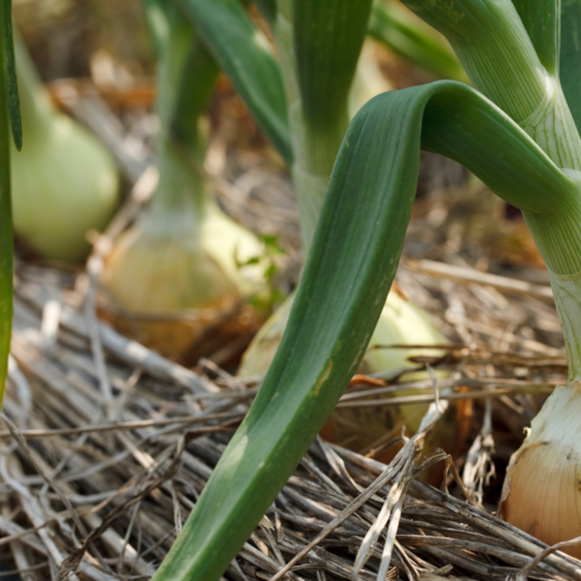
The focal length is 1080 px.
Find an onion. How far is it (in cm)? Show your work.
Position in the image: (184, 225)
Endpoints: (173, 4), (186, 361)
Size in the image = sqrt((186 - 173)**2 + (361 - 4)**2) = 357 px
Physical size ~ 18.2 cm
Distance from the camera = focal length * physical size / size in the image = 1080 * 18.2 / 357 = 55.1 cm
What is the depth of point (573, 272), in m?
0.354
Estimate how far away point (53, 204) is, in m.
0.633
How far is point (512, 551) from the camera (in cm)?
34.8
